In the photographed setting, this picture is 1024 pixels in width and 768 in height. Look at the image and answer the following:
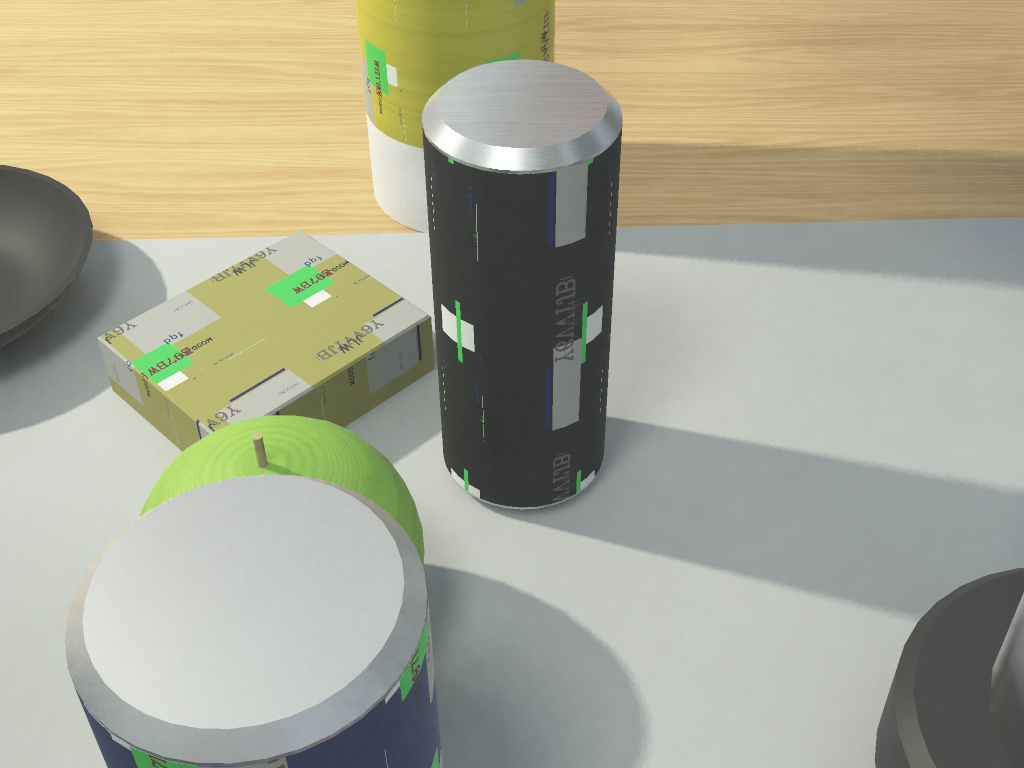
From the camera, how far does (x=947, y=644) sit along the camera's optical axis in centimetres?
33.1

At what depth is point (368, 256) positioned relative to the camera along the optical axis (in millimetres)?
513

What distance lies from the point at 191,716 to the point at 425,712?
49 millimetres

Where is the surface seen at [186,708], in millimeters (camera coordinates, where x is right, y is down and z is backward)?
(-55, 55, -218)

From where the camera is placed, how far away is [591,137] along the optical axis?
0.33m

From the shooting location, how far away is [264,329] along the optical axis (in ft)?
1.44

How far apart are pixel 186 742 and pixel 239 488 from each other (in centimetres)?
5.6

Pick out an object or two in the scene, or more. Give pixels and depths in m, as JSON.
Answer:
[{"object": "can", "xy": [522, 275], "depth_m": 0.345}]

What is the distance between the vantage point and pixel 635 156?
1.856ft

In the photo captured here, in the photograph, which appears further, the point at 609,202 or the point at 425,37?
the point at 425,37

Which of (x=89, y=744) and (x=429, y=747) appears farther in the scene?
(x=89, y=744)

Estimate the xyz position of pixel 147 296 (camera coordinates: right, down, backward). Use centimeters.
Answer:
(-13.9, -3.3, -49.5)

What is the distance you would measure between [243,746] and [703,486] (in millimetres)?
233

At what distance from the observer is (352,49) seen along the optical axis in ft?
2.10

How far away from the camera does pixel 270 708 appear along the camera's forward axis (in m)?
0.22

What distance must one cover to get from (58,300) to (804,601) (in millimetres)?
276

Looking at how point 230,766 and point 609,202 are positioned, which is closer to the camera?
point 230,766

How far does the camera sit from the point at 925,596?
386 millimetres
